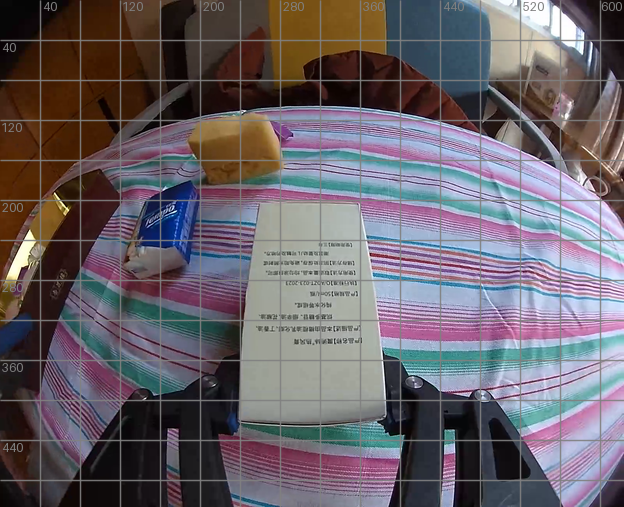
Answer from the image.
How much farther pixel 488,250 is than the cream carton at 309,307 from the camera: 6.7cm.
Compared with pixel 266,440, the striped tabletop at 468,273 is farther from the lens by 4.4cm.
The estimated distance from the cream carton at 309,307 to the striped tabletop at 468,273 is 12.9cm.
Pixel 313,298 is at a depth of 8.7cm.
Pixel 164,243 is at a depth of 13.7cm.
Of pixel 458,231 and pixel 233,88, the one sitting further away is pixel 233,88.
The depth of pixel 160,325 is 13.6cm.
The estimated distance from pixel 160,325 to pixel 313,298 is 11.6cm.
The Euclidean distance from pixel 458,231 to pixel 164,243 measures 21.7cm.
